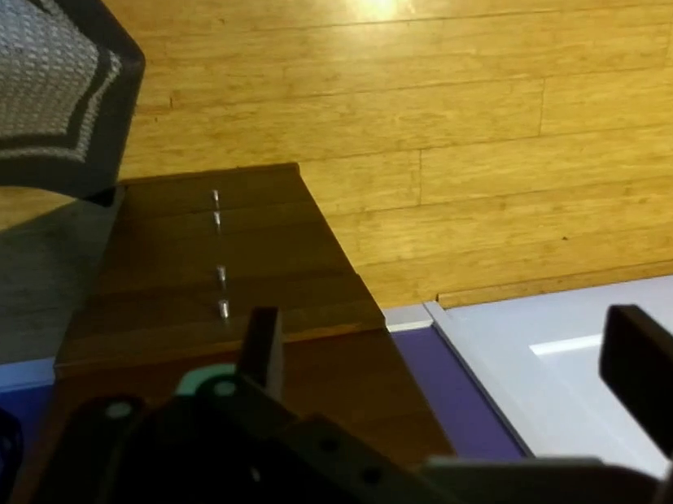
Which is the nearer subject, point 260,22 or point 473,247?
point 260,22

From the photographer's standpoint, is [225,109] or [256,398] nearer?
[256,398]

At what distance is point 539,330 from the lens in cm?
135.2

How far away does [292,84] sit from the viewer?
1.232 m

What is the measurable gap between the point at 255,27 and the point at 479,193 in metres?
0.615

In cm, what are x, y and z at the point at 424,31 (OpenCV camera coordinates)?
(18.1, -45.6, 124.6)

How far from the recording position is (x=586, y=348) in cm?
127.7

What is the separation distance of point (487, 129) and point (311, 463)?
1.338m

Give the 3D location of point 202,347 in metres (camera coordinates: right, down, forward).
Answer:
(-0.143, 0.102, 0.630)

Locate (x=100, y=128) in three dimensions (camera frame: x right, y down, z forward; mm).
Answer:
(-471, -247, 1190)

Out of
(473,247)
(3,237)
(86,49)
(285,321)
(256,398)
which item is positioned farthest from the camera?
(473,247)

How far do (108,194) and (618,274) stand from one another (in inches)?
48.91

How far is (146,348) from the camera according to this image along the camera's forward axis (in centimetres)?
63.3

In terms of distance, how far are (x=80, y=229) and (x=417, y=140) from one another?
0.753 m

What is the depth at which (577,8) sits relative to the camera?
1288 millimetres

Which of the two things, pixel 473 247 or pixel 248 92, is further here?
pixel 473 247

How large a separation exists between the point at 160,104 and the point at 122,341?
2.250 feet

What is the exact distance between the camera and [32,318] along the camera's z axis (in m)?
1.328

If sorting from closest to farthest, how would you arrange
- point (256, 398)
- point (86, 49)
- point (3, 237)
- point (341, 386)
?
point (256, 398) → point (341, 386) → point (86, 49) → point (3, 237)

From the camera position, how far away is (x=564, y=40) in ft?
4.291

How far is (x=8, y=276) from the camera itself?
50.65 inches

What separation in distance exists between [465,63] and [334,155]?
34.0cm

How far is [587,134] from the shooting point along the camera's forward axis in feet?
4.576
